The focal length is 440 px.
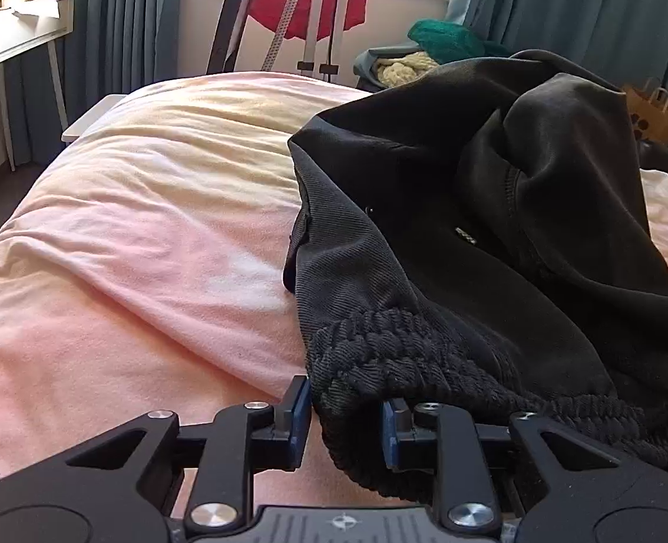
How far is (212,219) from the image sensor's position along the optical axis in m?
0.351

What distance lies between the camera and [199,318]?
0.250 meters

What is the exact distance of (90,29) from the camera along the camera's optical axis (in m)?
1.398

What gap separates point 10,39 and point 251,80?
1.079 meters

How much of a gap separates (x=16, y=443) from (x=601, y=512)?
0.765ft

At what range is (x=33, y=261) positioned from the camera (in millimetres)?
269

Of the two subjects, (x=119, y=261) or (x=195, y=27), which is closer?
(x=119, y=261)

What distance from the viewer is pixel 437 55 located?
57.99 inches

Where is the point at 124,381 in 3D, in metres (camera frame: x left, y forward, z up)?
(0.110, 0.207, -0.057)

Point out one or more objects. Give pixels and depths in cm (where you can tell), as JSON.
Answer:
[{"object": "bed", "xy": [134, 254], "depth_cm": 28.8}, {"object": "black pants", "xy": [487, 224]}]

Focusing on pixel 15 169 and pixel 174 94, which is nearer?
pixel 174 94

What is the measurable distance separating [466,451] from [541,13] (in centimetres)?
203.1

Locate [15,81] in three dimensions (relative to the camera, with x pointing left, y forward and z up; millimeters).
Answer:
(1383, 1405, 830)

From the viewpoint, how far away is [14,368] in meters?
0.196

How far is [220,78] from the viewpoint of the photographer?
0.576 meters

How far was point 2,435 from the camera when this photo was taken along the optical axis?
0.536ft

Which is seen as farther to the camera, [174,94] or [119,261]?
[174,94]

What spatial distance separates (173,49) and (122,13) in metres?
0.279
